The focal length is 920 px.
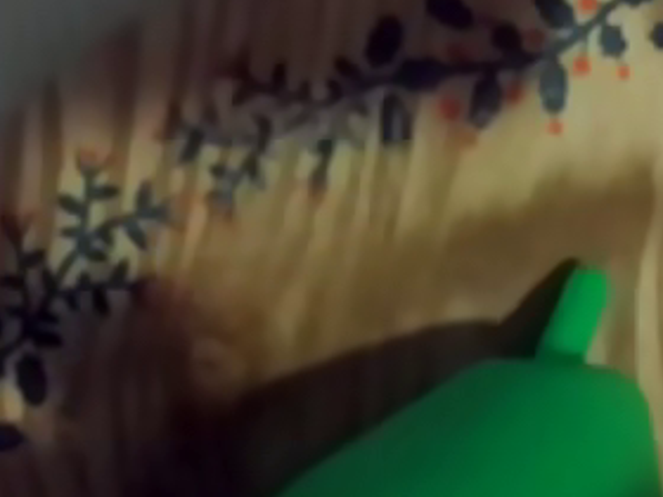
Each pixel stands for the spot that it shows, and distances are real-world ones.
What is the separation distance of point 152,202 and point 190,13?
28mm

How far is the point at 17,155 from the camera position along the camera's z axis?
0.424ft

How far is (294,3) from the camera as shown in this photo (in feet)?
0.43

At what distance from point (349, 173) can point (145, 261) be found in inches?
1.31

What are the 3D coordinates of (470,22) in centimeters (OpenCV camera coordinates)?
(2.1, -3.4, 13.5)

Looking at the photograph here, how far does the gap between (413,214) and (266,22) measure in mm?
37

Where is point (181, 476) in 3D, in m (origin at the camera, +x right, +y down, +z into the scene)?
(-0.024, 0.036, 0.142)

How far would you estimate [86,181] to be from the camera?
0.431 feet

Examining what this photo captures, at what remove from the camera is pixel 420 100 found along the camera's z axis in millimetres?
137

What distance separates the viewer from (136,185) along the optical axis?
0.436ft

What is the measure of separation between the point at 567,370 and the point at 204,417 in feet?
0.18

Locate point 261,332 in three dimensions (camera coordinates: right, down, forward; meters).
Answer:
(-0.011, 0.013, 0.141)

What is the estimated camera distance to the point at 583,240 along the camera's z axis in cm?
14.8

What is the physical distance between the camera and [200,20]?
0.427ft

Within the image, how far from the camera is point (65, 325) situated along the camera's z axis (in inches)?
5.29

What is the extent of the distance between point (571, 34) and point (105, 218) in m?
0.08

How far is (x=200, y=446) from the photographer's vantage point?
14.2cm
